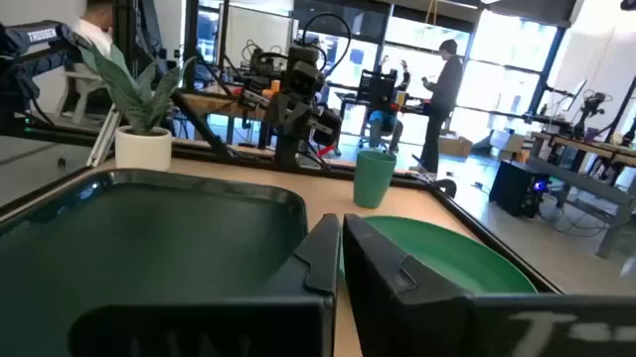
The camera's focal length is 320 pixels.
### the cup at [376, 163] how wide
6.7 cm.

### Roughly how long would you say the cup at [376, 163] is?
11.9 cm.

